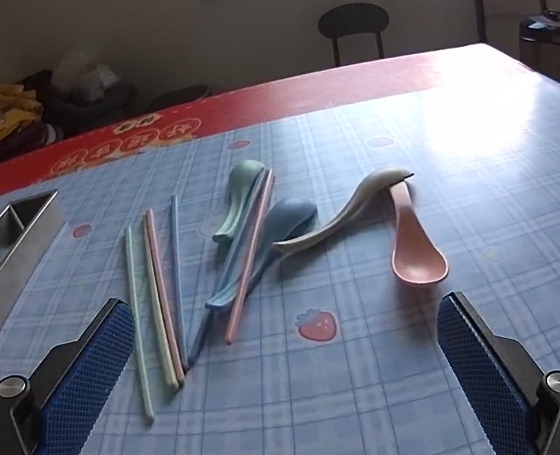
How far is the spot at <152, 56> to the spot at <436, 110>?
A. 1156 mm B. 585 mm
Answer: A.
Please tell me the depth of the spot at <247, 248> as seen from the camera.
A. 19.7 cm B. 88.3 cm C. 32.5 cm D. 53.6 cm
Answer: C.
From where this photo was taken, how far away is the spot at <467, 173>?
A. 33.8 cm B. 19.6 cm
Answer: A.
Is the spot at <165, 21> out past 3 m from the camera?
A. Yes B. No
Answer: B.
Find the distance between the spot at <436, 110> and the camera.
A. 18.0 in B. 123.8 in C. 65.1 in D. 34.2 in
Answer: A.
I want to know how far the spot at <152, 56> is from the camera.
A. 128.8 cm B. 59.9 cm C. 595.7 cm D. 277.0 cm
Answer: A.
